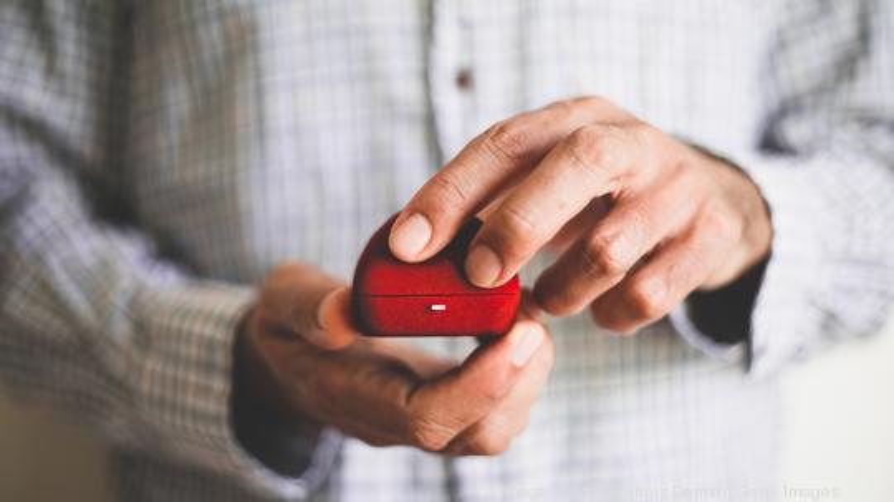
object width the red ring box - 5.6 cm
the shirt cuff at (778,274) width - 10.0 cm
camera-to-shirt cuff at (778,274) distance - 43.6 cm
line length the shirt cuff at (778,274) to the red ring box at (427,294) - 19.1 cm
